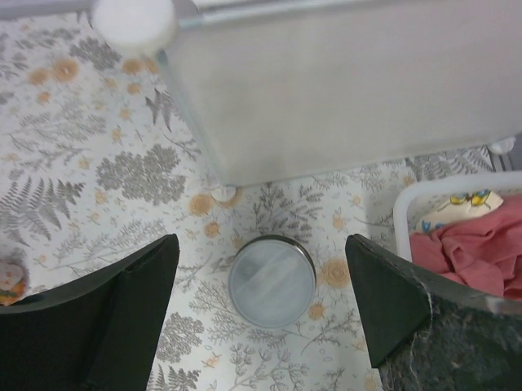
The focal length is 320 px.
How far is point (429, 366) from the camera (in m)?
0.074
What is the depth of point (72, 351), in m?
0.068
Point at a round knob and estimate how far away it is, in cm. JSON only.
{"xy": [136, 28], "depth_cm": 13.9}
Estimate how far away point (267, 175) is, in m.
0.410
